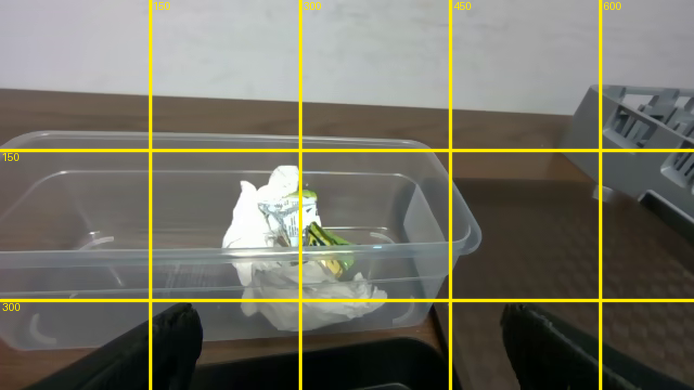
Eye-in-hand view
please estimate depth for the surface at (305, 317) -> 24.4cm
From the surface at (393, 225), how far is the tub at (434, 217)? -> 8.0cm
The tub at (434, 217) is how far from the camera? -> 27.9cm
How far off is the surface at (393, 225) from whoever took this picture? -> 35.5cm
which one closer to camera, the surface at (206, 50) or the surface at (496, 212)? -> the surface at (496, 212)
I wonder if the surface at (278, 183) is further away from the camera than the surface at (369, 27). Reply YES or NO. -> NO
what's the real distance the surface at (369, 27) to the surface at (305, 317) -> 45.9cm
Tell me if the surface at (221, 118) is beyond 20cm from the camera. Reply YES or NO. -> YES
